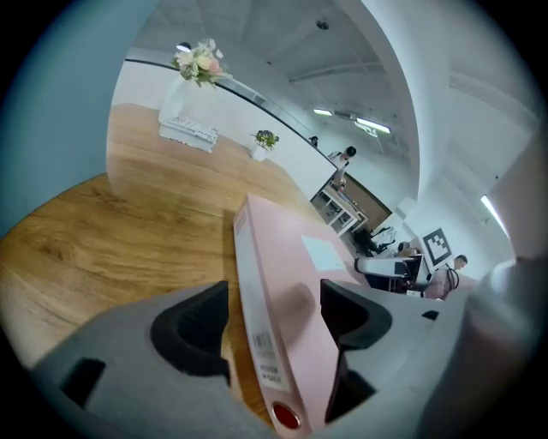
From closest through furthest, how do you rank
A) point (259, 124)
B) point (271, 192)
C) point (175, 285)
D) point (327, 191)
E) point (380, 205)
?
point (175, 285)
point (271, 192)
point (259, 124)
point (327, 191)
point (380, 205)

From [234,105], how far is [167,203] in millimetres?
649

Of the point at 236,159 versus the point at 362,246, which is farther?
the point at 362,246

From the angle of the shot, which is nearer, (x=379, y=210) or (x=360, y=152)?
(x=379, y=210)

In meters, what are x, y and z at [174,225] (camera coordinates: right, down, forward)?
(-0.126, 0.010, 0.139)

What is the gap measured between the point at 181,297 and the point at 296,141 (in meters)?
0.881

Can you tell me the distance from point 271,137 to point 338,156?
6.685 ft

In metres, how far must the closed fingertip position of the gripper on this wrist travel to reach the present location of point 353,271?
0.142

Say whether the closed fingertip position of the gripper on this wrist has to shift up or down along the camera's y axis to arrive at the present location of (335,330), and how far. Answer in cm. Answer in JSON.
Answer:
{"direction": "down", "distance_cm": 3.1}

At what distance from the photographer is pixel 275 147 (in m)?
0.731

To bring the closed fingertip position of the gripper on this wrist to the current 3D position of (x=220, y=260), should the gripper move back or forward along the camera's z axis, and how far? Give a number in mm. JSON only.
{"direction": "forward", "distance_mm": 39}

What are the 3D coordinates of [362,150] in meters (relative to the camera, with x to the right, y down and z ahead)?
(3.310, -2.518, 3.944)

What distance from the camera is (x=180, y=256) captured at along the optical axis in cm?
12.0

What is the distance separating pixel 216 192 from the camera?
23.7 centimetres

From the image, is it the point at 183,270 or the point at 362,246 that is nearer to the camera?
the point at 183,270

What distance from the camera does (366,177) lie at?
12.741 feet

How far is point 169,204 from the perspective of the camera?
0.506 ft

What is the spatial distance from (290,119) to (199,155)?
648.4 centimetres

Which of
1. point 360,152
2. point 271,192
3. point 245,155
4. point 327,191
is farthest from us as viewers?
point 360,152

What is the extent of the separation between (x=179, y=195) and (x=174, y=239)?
0.273 feet

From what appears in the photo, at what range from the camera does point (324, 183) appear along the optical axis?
3.481 feet

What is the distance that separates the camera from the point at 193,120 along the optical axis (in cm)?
40.3

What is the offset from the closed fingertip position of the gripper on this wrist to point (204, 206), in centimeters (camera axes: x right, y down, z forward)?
(-12.1, -7.2, 8.4)

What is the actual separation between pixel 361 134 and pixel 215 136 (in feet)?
18.808

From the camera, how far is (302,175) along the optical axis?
940 millimetres

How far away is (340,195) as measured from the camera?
2037 mm

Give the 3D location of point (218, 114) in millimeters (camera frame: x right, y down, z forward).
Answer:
(-278, -520, 517)
